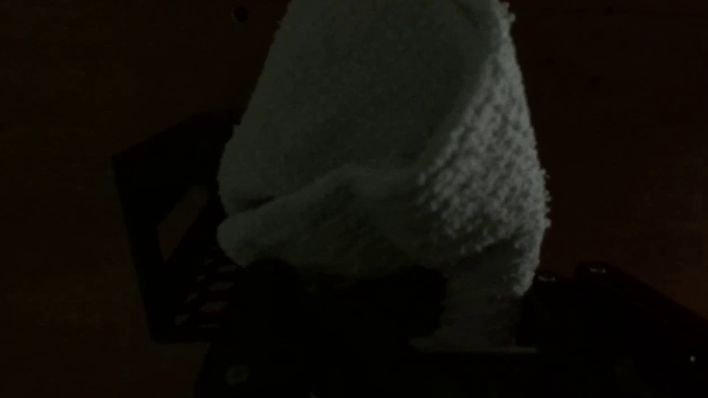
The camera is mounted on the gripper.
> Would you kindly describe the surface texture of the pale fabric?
It looks fuzzy and bumpy, with a looped, terry-like pile.
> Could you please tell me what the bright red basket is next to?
The basket is black, not red; it's by the cloth.
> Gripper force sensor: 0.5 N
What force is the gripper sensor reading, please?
0.5 N
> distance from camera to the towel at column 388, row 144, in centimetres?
Roughly 10.8 centimetres
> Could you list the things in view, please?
There is a pale fuzzy cloth, a dark basket with openings in it, the dark gripper and a dark reddish-brown surface.
